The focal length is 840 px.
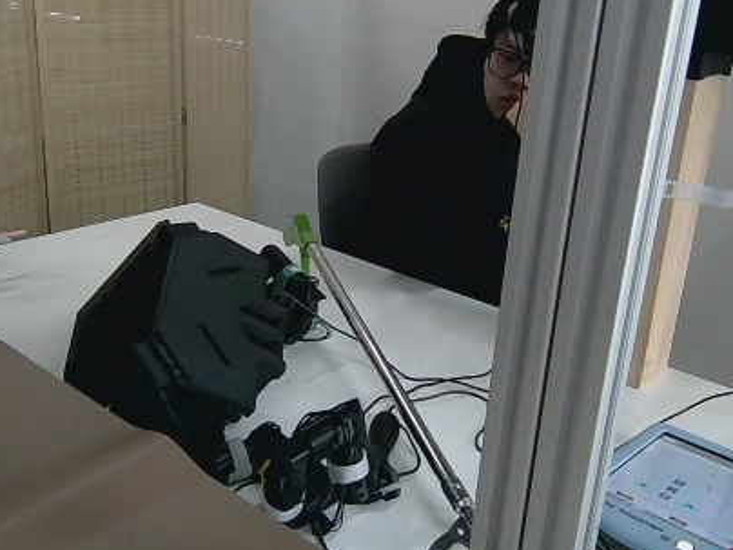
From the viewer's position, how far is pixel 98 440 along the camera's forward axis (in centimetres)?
72.9

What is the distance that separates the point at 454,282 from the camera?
4.650 ft

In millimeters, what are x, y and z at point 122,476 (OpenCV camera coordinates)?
(-196, 162, 678)

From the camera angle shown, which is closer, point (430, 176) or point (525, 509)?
point (525, 509)

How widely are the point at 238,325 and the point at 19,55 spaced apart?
137.7 centimetres

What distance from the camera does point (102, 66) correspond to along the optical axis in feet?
7.041

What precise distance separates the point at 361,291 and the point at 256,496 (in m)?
0.581

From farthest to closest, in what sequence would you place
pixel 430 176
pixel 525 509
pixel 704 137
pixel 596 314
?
1. pixel 430 176
2. pixel 704 137
3. pixel 525 509
4. pixel 596 314

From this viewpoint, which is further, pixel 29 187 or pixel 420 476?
pixel 29 187

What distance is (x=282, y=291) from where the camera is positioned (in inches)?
42.96

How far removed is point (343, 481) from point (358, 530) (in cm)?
6.7

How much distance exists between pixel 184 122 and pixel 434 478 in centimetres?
174.2

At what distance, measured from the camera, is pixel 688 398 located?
1.066m

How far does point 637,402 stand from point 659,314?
0.112 m

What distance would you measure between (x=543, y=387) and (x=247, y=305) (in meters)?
0.565

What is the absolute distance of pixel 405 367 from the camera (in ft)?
3.654

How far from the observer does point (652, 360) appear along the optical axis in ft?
3.567

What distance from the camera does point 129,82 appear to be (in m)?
2.219

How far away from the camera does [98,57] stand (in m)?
2.131

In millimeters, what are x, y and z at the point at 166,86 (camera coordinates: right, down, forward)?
(-551, -520, 2309)

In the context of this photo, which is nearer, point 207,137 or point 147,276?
point 147,276

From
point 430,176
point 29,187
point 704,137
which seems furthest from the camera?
point 29,187

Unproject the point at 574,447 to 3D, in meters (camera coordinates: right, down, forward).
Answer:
(0.104, 0.086, 0.419)
